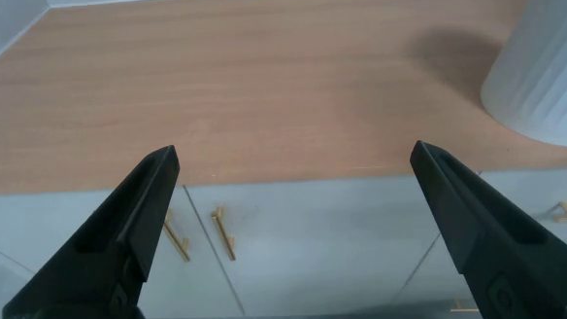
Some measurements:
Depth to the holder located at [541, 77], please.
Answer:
About 14.7in from the camera.
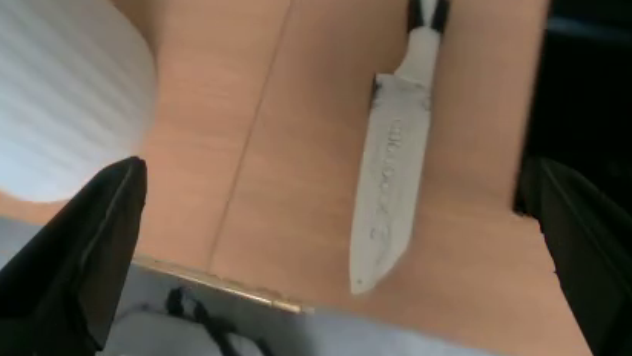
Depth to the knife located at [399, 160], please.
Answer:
About 14.6in from the camera.
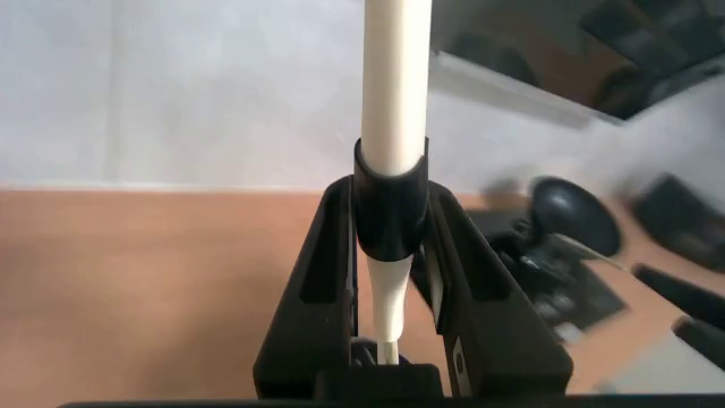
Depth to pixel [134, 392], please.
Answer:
About 15.9in from the camera.
